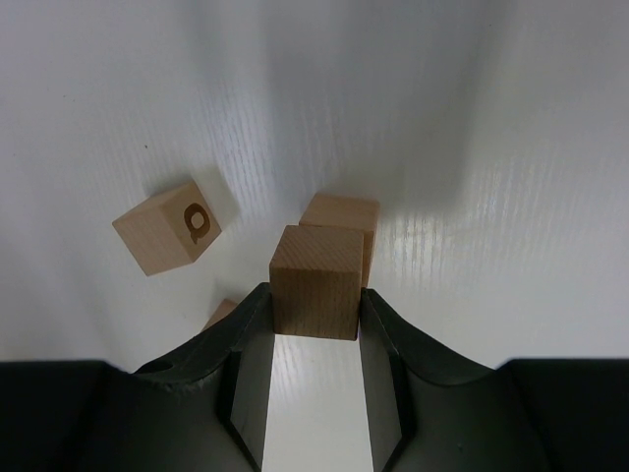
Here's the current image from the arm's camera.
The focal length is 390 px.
What left-right shift would put the TCP in line with the small wood block at (328, 210)? Report lengths in cm.
right by 0.6 cm
How far in front of the end effector tip, along its axis, is the small wood block at (328, 210)?
[A] 3.2 cm
[B] 1.7 cm
[A] 3.2 cm
